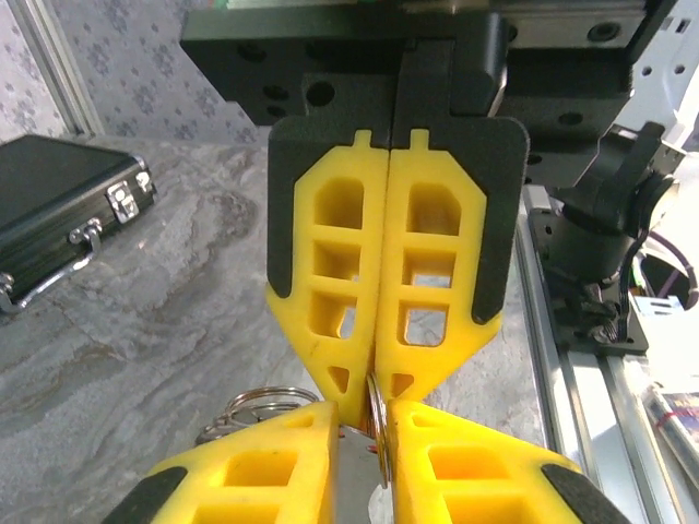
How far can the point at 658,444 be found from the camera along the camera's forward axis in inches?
11.04

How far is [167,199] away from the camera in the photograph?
53.4 cm

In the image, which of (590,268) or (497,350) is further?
(590,268)

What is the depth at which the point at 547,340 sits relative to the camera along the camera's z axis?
35.4cm

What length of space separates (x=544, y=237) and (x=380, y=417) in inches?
15.94

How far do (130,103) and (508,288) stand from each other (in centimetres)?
70.3

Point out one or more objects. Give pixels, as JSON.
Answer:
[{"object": "keyring", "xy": [378, 437]}]

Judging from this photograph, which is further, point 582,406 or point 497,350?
point 497,350

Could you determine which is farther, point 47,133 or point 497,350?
point 47,133

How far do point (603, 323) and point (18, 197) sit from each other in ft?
1.80

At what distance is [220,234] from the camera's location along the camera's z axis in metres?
0.48

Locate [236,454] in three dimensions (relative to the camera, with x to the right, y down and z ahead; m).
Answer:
(-0.019, 0.032, 0.070)

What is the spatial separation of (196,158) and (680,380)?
0.61 metres

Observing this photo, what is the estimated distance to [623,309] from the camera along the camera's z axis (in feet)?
1.18

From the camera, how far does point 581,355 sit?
1.121 feet

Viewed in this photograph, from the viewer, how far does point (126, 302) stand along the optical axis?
1.300 feet

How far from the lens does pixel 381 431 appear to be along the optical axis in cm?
9.2

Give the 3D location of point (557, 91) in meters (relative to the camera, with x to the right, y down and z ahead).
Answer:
(0.048, -0.041, 0.101)
